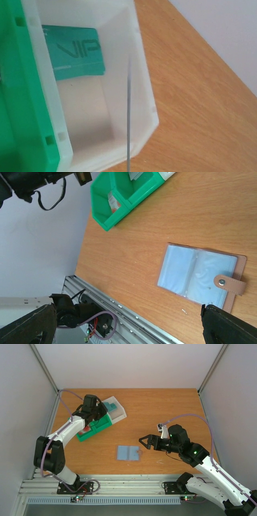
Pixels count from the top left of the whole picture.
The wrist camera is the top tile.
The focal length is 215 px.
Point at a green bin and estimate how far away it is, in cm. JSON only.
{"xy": [8, 152], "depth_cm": 21.0}
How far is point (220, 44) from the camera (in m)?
0.485
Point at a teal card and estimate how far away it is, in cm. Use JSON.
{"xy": [74, 52], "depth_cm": 24.7}
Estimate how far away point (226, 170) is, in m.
0.503
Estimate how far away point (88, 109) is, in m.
0.274
